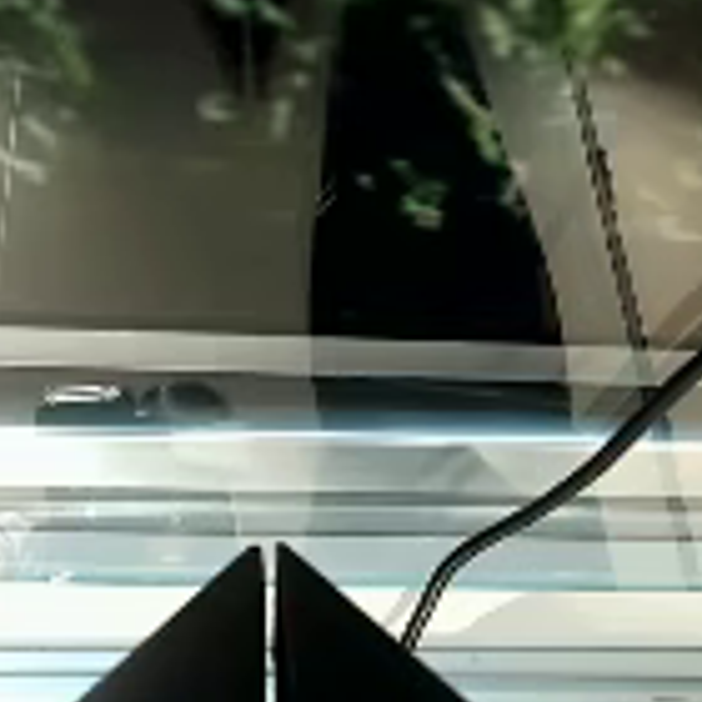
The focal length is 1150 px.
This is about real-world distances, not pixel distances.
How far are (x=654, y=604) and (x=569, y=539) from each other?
6.1cm

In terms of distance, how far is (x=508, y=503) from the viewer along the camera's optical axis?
47.6cm

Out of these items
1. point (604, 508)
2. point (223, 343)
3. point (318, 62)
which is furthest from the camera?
point (604, 508)

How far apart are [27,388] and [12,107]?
14.3 cm

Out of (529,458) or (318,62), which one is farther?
(529,458)

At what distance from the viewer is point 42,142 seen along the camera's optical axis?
268 millimetres

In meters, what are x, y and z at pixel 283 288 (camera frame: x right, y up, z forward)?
(-0.020, 0.019, 0.346)

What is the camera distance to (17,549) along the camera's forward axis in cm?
43.8

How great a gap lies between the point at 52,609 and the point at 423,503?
0.161 metres

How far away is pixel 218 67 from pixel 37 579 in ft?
0.875

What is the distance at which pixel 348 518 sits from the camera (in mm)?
475

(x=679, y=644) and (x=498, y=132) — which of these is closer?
(x=498, y=132)

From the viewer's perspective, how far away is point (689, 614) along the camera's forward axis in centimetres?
54.7

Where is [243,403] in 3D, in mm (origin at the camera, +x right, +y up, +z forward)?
(-38, -18, 401)

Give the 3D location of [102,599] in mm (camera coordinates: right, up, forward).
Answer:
(-103, -103, 464)

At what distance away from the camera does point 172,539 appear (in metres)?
0.453

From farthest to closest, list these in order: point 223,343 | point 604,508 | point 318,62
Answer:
point 604,508 → point 223,343 → point 318,62

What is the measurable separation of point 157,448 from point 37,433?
0.142 ft

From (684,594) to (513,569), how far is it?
85mm

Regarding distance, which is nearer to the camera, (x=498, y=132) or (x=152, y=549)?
(x=498, y=132)

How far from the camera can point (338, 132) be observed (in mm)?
276

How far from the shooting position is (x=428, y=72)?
0.261 metres

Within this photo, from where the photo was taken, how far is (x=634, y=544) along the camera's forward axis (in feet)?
1.696
